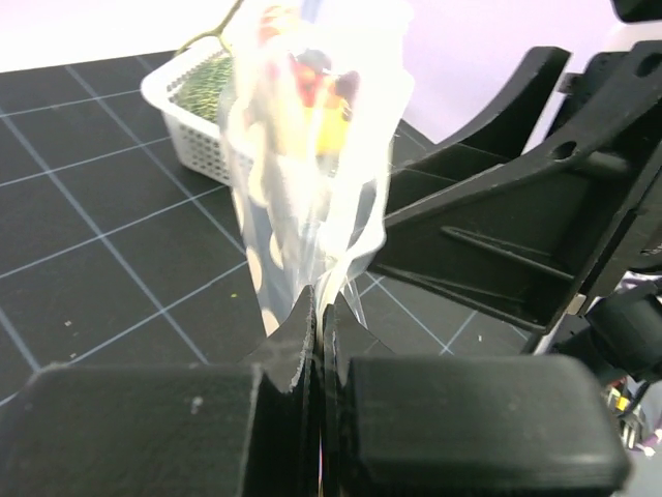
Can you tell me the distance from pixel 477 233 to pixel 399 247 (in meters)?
0.03

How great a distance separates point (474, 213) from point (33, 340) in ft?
1.17

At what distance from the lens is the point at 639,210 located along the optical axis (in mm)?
140

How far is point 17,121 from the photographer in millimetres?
467

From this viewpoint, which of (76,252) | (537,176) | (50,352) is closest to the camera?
(537,176)

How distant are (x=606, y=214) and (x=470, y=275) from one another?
5.1 centimetres

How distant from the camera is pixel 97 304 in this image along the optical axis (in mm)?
362

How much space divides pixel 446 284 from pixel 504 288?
23mm

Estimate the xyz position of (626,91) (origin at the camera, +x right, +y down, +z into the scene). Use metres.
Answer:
(0.092, -0.050, 0.125)

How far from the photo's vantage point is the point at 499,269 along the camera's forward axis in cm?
15.9

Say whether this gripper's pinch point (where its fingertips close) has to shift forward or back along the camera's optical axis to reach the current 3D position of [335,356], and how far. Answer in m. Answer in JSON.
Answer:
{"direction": "back", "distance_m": 0.063}

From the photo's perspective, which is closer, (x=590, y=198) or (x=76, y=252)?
(x=590, y=198)

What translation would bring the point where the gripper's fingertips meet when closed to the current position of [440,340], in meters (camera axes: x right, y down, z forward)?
(0.125, 0.083, 0.309)

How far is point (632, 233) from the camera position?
143 mm

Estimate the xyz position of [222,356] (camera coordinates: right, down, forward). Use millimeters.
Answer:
(-99, 96, 369)

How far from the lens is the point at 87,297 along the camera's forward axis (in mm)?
363

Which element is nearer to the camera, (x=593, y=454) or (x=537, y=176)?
(x=593, y=454)

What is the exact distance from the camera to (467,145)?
0.599 ft

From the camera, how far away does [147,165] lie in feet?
1.60

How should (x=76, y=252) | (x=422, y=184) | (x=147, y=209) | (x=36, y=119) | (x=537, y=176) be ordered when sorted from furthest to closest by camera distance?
1. (x=36, y=119)
2. (x=147, y=209)
3. (x=76, y=252)
4. (x=422, y=184)
5. (x=537, y=176)

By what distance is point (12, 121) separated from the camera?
0.47 m

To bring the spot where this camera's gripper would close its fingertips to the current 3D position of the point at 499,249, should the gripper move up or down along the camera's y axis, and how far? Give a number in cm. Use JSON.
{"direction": "up", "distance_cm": 1.9}

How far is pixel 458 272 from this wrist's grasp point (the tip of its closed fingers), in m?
0.06

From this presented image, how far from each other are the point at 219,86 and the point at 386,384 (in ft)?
1.43

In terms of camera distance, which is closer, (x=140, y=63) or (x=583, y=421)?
(x=583, y=421)

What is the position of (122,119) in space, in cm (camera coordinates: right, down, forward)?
(-27.3, -17.1, 52.5)

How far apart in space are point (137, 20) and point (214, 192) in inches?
13.45
